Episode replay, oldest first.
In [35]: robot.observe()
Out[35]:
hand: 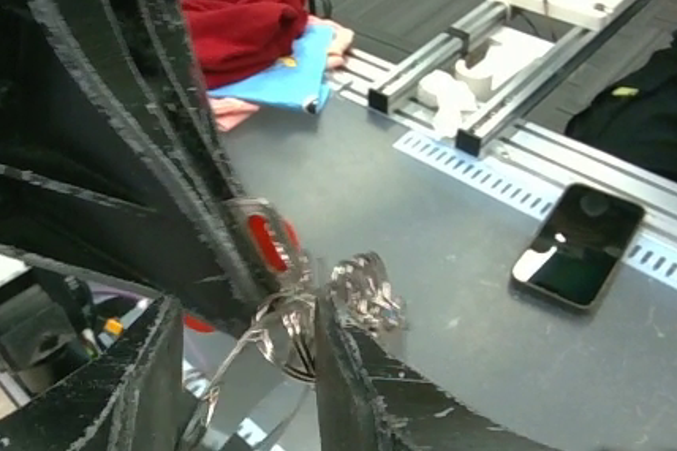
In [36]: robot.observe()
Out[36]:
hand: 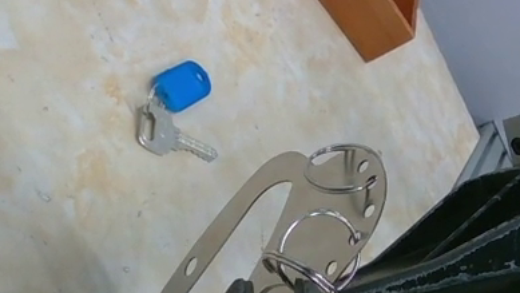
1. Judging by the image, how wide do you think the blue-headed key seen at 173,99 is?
Just about 0.9 inches.
